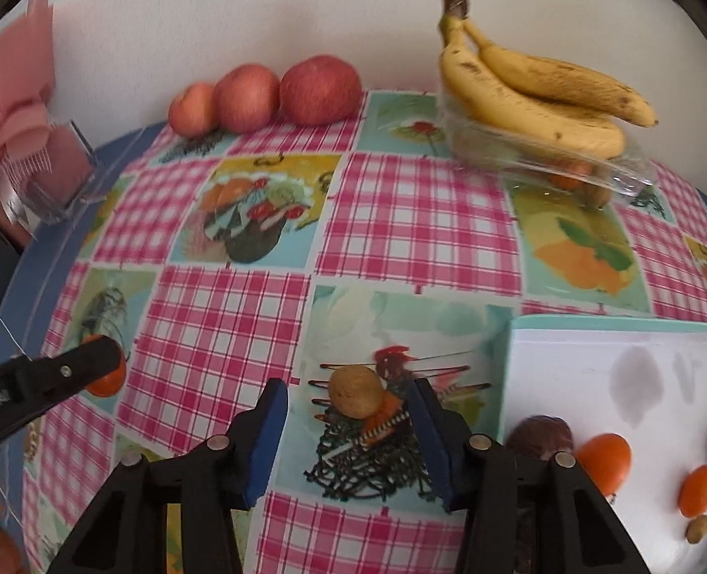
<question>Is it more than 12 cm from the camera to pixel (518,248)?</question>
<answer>Yep.</answer>
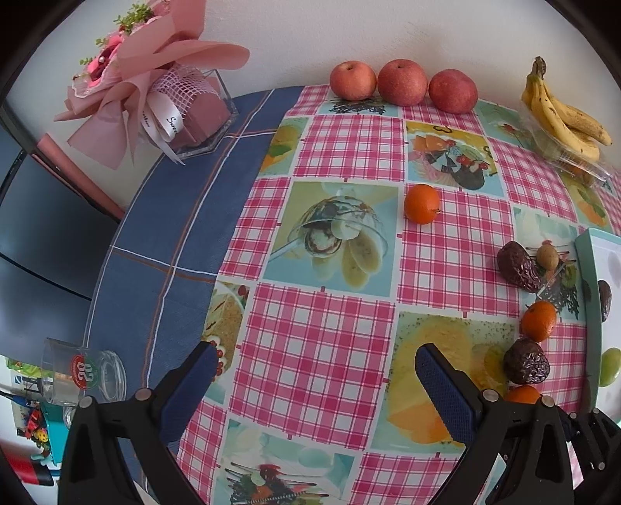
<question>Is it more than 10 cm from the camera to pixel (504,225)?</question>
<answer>Yep.</answer>
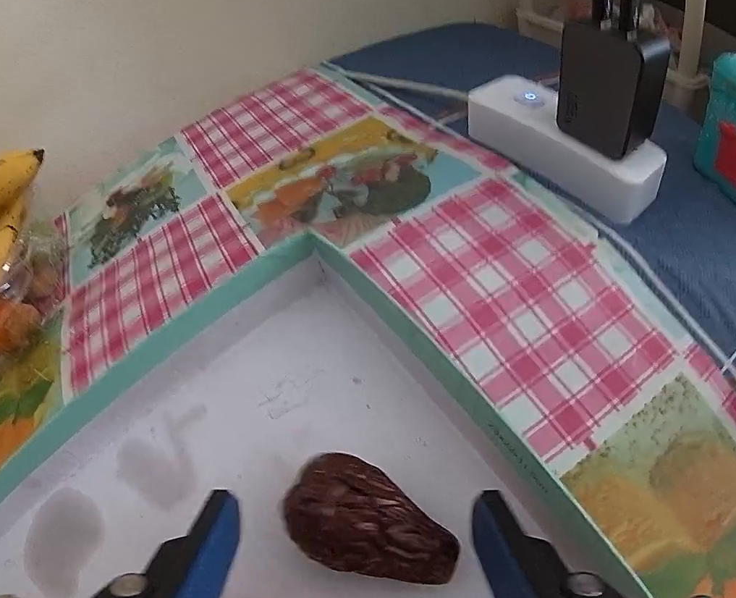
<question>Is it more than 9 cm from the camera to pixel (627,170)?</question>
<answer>Yep.</answer>
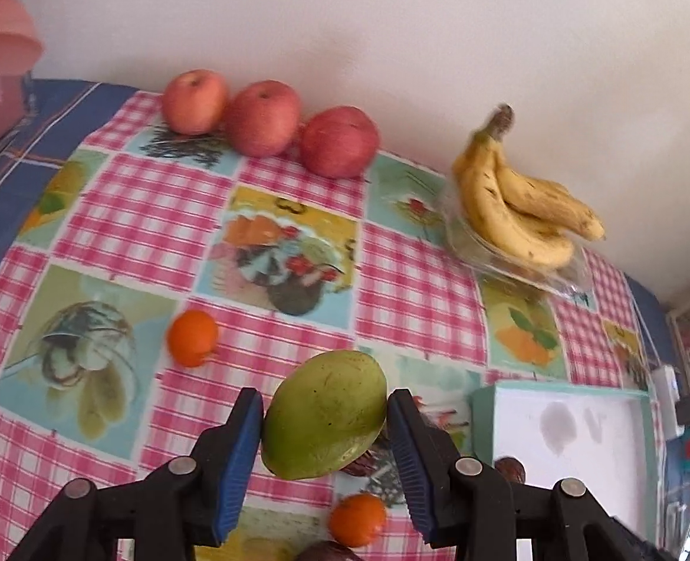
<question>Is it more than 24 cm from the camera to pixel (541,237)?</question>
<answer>Yep.</answer>
